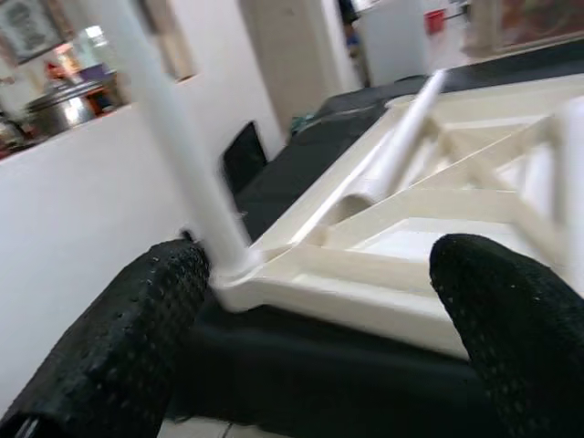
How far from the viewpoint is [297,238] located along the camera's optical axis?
348 mm

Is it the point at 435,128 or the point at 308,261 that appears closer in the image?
the point at 308,261

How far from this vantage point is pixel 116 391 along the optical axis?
0.199ft

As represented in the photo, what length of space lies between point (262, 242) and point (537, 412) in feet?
1.00

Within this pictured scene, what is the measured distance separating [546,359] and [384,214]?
29.7 centimetres

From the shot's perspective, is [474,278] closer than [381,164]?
Yes

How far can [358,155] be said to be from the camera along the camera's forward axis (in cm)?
48.3

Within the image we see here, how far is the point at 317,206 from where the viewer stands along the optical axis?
40.0cm

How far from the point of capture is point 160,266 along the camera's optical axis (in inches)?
3.12

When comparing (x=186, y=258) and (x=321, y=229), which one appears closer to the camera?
(x=186, y=258)

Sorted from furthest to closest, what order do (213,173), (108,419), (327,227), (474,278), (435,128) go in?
1. (435,128)
2. (327,227)
3. (213,173)
4. (474,278)
5. (108,419)

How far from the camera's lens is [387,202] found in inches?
14.08

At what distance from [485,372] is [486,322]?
11 millimetres

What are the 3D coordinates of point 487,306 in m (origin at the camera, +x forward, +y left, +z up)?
(0.076, -0.040, -0.018)

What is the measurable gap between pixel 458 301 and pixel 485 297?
1.1 centimetres

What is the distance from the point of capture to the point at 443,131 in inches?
19.37

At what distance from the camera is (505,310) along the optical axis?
0.07 meters

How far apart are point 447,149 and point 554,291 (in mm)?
444

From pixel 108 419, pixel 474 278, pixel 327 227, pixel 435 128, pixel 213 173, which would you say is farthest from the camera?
pixel 435 128

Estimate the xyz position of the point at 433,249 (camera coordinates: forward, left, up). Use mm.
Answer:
(101, -39, -8)

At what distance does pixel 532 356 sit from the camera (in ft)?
0.21

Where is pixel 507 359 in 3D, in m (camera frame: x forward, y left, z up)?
(0.070, -0.041, -0.026)
